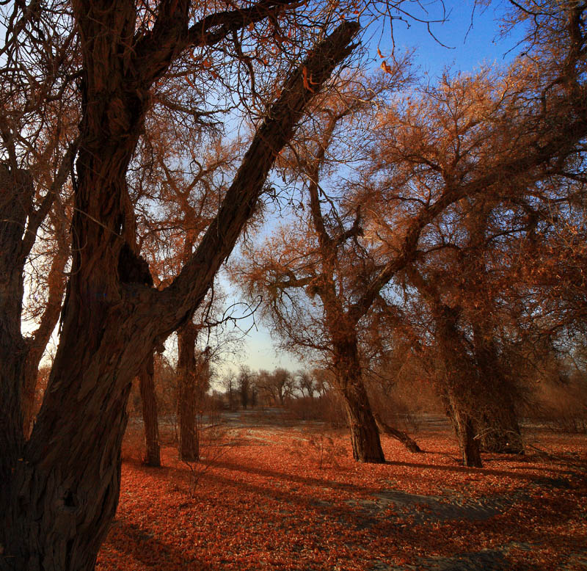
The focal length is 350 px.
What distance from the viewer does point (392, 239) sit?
372 inches

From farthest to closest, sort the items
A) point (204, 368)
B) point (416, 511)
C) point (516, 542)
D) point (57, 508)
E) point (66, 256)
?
point (204, 368), point (416, 511), point (516, 542), point (66, 256), point (57, 508)

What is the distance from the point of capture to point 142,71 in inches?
89.1

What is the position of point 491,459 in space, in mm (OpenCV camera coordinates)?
(5760, 5055, 10125)

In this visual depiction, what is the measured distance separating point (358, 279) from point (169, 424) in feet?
35.4

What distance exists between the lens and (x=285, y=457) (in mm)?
11328

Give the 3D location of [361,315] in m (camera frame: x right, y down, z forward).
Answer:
(1.87, 0.82, 9.57)

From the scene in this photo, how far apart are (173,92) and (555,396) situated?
19.5m

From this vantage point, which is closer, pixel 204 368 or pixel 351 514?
pixel 351 514

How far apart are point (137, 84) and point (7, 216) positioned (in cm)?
203

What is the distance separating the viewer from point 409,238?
29.2 feet

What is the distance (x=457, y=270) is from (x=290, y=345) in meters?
4.83

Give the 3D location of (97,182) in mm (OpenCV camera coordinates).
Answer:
(-1253, -660, 2227)

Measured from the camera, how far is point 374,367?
9734 mm

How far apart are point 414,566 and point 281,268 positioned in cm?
721

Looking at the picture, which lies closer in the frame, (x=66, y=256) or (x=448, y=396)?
(x=66, y=256)

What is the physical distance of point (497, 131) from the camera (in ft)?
25.1

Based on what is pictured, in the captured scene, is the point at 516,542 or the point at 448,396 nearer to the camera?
the point at 516,542

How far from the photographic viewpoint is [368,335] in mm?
9648

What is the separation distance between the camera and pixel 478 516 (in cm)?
591

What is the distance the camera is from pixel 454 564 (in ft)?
14.0

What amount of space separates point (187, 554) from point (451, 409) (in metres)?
7.26

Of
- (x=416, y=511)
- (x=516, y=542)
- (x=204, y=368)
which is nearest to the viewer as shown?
(x=516, y=542)
